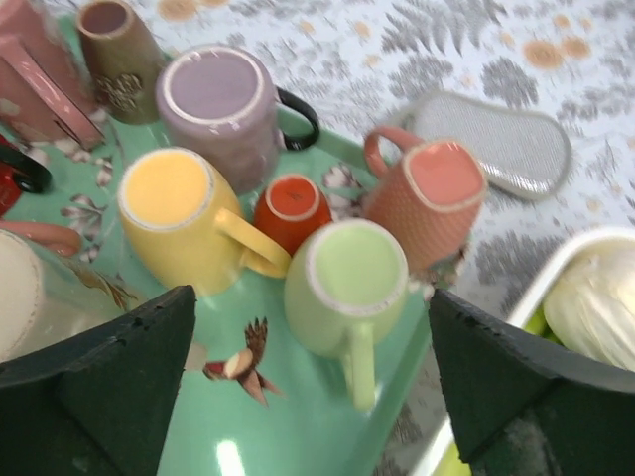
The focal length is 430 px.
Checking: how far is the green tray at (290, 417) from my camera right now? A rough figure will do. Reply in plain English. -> Around 301 mm.
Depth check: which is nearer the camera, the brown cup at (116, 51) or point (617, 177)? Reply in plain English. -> The brown cup at (116, 51) sits closer.
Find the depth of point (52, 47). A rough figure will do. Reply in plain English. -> Approximately 317 mm.
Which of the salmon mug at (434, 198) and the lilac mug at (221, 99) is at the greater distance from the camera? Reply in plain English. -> Probably the lilac mug.
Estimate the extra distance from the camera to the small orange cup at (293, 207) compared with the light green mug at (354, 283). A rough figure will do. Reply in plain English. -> Roughly 67 mm.
